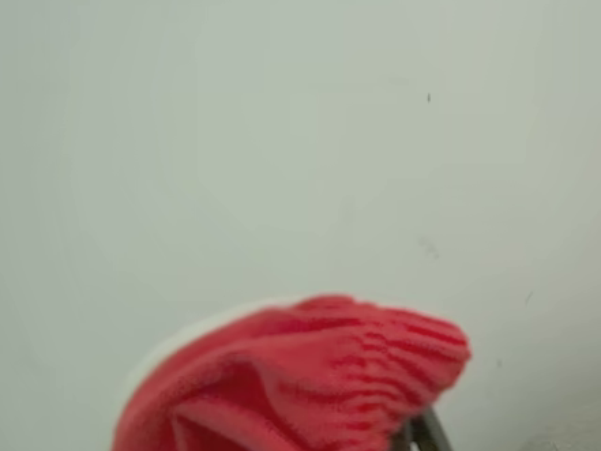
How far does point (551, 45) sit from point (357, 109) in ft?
0.770

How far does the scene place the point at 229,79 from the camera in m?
0.632

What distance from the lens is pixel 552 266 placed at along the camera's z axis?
2.755ft

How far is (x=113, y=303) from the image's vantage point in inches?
25.54

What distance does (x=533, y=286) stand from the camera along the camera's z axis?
84.0 centimetres

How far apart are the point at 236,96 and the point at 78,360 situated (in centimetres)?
29.4

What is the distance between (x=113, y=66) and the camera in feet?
1.957

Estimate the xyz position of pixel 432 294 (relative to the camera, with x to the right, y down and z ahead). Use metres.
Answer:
(0.157, 0.082, 0.779)

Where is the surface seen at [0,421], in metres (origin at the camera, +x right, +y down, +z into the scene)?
(-0.292, 0.190, 0.641)

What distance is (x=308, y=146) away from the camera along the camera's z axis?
26.62 inches

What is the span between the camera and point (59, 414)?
66.1cm

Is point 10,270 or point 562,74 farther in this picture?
point 562,74

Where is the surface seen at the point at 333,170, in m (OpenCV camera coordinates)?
(0.034, -0.053, 0.693)

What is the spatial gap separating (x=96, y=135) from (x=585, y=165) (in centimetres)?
55.6

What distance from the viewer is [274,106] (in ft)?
2.145

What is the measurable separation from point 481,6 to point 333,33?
16.3 centimetres

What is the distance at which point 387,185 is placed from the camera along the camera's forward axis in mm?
720

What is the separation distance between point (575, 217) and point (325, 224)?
0.343 meters

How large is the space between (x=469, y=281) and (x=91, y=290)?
431mm
